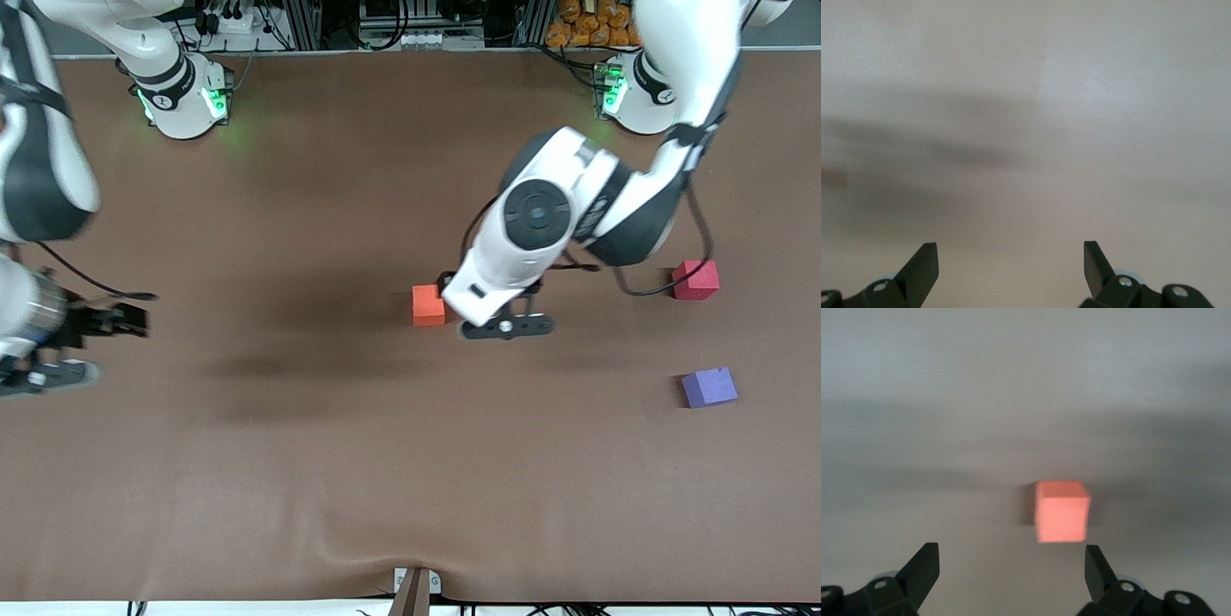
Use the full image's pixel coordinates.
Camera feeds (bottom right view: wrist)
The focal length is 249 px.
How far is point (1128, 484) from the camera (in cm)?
36.3
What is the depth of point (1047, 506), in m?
0.308
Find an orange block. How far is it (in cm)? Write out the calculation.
Position in the image: (1062, 511)
Edges: (1062, 480), (1062, 542)
Apparent size = 542 - 480 = 62 px
True size: about 8.3 cm
Distance from the camera = focal length * true size / apparent size = 249 * 8.3 / 62 = 33.3 cm
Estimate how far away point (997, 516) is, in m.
0.369
